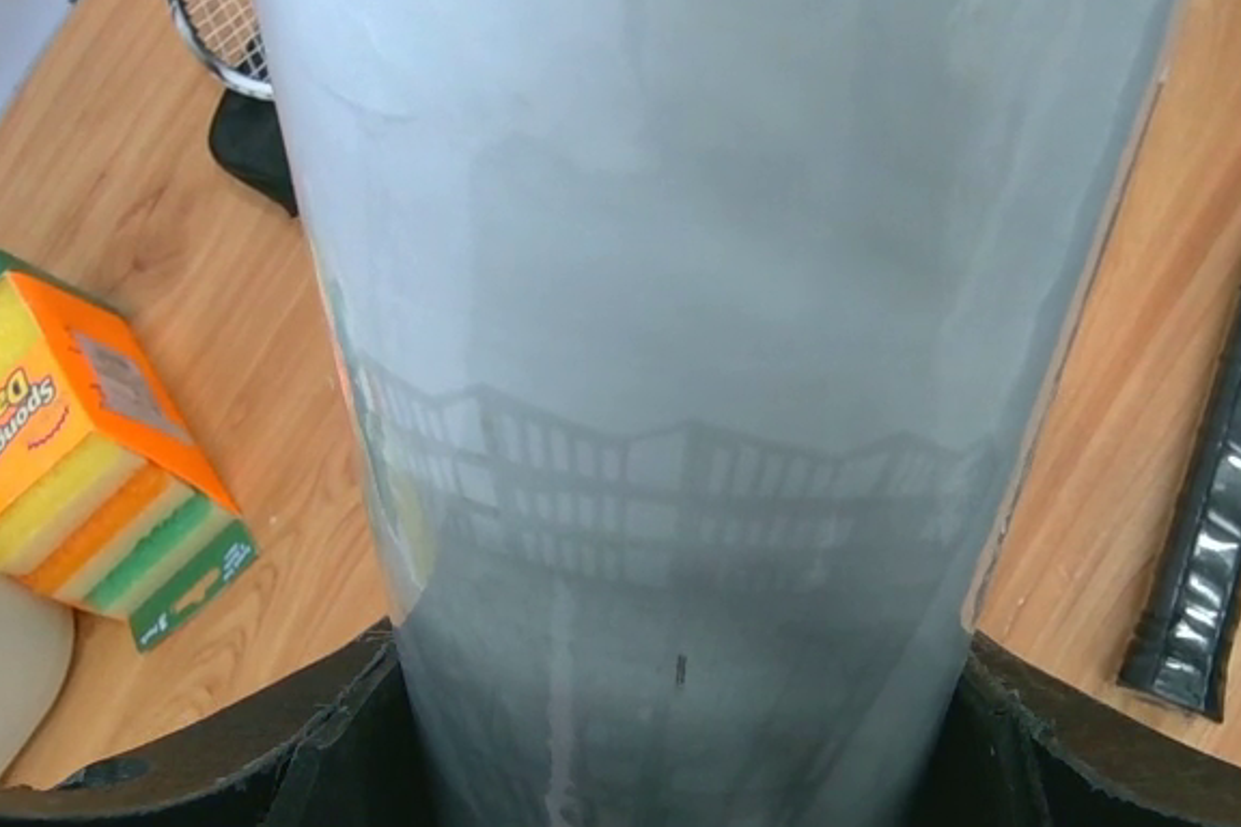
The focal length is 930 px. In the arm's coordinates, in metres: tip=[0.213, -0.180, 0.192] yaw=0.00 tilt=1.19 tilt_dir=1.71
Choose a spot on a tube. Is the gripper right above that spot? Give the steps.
Tube: at (705, 194)
Spot straight below the gripper: (678, 598)
Offset right in the image ≈ 0.032 m
Offset up in the image ≈ 0.007 m
Image right, in the arm's axes = (cos(yaw), sin(yaw)) = (cos(0.00), sin(0.00)) = (1.000, 0.000)
Image up, in the arm's axes = (-sin(yaw), cos(yaw)) = (0.000, 1.000)
Move = offset right × image right + offset up × image up = 0.032 × (1.000, 0.000) + 0.007 × (0.000, 1.000) = (0.032, 0.007) m
Target = tip + move = (0.213, -0.180) + (0.032, 0.007) = (0.245, -0.173) m
Length of the move = √(0.032² + 0.007²) = 0.033 m
Lined up (within 0.02 m)? 0.033 ≥ 0.02, so no
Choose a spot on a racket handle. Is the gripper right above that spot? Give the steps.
Racket handle: at (1175, 668)
Spot straight below the gripper: (678, 598)
Offset right in the image ≈ 0.098 m
Offset up in the image ≈ 0.001 m
Image right, in the arm's axes = (cos(yaw), sin(yaw)) = (cos(0.00), sin(0.00)) = (1.000, 0.000)
Image up, in the arm's axes = (-sin(yaw), cos(yaw)) = (0.000, 1.000)
Move = offset right × image right + offset up × image up = 0.098 × (1.000, 0.000) + 0.001 × (0.000, 1.000) = (0.098, 0.001) m
Target = tip + move = (0.213, -0.180) + (0.098, 0.001) = (0.311, -0.179) m
Length of the move = √(0.098² + 0.001²) = 0.098 m
Lined up (within 0.02 m)? 0.098 ≥ 0.02, so no
